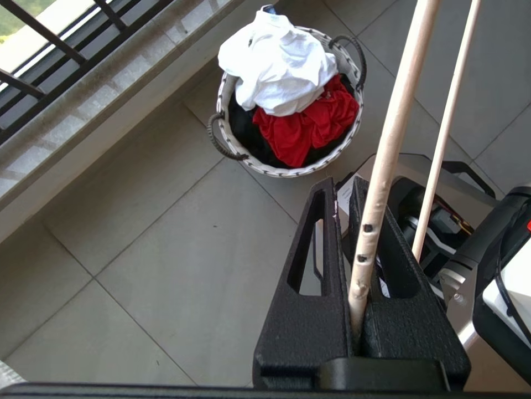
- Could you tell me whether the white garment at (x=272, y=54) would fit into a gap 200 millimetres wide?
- no
